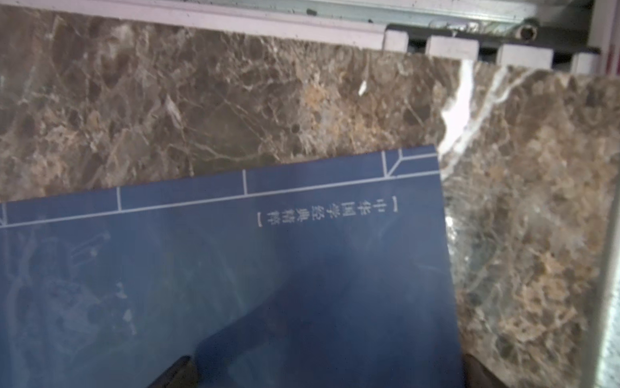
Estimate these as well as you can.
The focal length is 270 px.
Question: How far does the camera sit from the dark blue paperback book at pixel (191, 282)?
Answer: roughly 10.1 centimeters

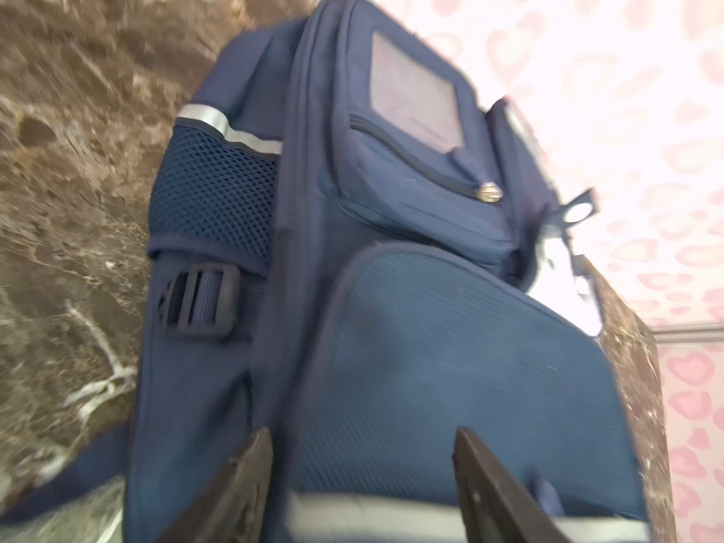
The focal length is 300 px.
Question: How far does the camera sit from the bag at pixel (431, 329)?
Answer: roughly 13.6 centimeters

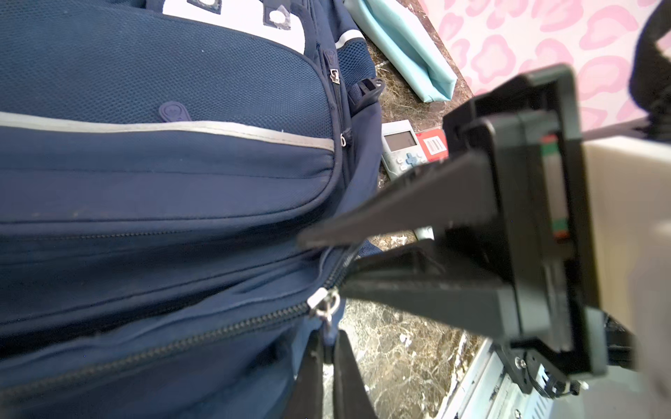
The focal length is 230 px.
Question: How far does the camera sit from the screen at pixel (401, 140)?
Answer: roughly 33.0 centimeters

